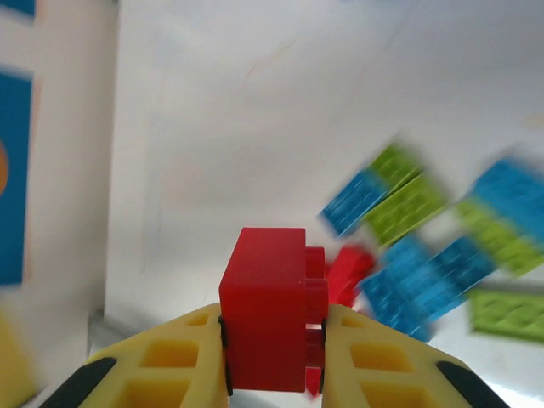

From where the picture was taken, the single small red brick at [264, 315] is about 3 inches away.
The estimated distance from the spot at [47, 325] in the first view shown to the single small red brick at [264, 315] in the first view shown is 31 inches.
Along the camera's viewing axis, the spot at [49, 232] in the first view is 26 inches out.
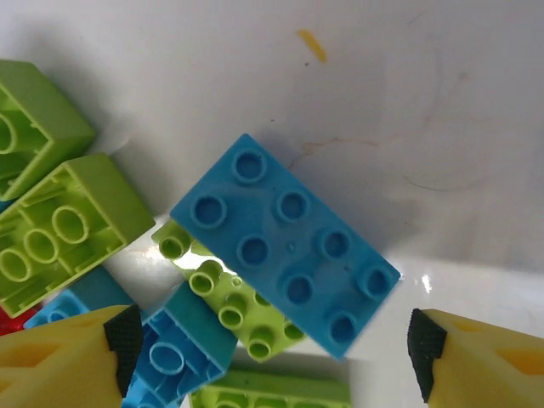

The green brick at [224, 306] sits 5 inches from the camera.
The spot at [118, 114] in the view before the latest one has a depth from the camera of 27 inches.
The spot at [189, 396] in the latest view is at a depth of 5 inches.
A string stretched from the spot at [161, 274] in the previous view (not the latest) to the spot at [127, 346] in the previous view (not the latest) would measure 20 inches.
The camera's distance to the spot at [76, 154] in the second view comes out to 5 inches.
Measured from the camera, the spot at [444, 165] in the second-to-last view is 11 inches away.
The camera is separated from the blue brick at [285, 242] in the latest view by 4 inches.
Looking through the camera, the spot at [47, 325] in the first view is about 26 inches away.
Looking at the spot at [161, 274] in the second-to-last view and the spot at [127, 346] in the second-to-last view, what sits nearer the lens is the spot at [127, 346] in the second-to-last view.
